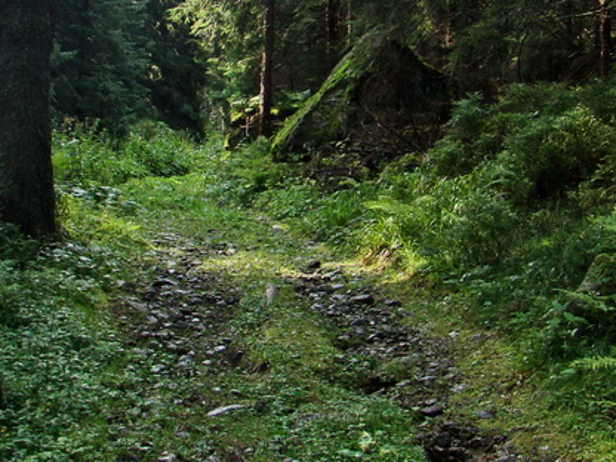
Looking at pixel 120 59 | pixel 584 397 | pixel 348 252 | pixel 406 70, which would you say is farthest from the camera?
pixel 120 59

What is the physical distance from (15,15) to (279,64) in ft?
56.8

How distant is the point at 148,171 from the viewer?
68.9 ft

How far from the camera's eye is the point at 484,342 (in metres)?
6.69

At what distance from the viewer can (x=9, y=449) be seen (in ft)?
15.0

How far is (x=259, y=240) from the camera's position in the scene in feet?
40.3

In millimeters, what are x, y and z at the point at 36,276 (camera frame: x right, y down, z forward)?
(-2743, 444, 7566)

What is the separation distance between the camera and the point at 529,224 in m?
8.42

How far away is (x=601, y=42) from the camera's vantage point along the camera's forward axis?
1506cm

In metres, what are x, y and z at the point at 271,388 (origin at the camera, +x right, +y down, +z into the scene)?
(-0.29, 1.25, 6.09)

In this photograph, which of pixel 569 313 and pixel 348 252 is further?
pixel 348 252

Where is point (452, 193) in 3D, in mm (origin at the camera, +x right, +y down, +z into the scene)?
(1967, -529, 10171)

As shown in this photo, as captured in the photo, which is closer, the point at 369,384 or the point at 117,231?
the point at 369,384

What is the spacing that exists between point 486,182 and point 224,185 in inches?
361

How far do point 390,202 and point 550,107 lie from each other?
2.67 m

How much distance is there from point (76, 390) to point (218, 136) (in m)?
27.2

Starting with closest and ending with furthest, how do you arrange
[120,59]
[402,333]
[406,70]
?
[402,333]
[406,70]
[120,59]

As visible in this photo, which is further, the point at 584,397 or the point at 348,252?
the point at 348,252

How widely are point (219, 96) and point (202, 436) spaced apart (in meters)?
39.4

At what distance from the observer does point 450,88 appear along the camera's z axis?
49.3 feet

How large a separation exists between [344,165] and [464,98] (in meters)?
2.67

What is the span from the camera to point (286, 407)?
572cm

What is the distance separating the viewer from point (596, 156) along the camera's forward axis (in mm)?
9038
